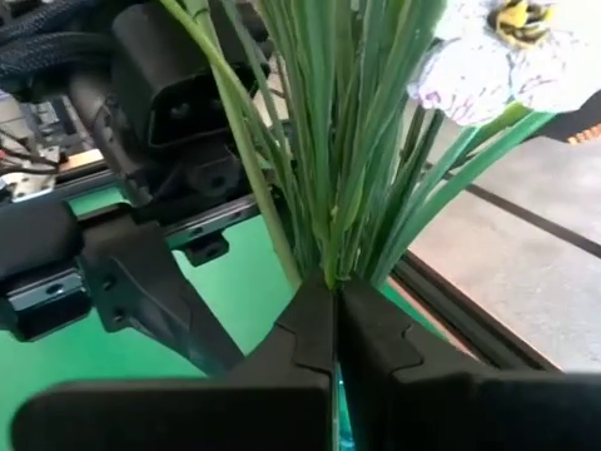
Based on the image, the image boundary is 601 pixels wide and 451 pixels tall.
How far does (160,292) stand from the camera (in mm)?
147

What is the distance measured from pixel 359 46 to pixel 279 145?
3.5 cm

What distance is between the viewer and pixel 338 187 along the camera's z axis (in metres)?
0.10

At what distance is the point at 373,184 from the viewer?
0.10 m

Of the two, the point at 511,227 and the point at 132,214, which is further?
the point at 511,227

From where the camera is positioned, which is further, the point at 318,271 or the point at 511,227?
the point at 511,227

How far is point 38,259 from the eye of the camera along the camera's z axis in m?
0.13

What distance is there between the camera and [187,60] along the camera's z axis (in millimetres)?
135

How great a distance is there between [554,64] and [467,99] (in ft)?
0.06

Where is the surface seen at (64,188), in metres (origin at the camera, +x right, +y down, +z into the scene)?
(-0.320, -0.050, 0.534)

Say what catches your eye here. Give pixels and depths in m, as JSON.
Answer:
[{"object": "white blossom", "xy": [523, 50], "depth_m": 0.089}]

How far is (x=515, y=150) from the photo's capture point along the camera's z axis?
7.500 feet

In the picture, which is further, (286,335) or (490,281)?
(490,281)

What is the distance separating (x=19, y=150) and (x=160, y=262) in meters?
0.53

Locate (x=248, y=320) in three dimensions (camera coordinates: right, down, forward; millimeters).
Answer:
(-41, 74, 319)

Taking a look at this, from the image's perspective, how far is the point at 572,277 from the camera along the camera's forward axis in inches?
58.22

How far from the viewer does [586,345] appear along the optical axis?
1247 millimetres

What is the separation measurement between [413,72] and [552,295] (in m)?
1.59
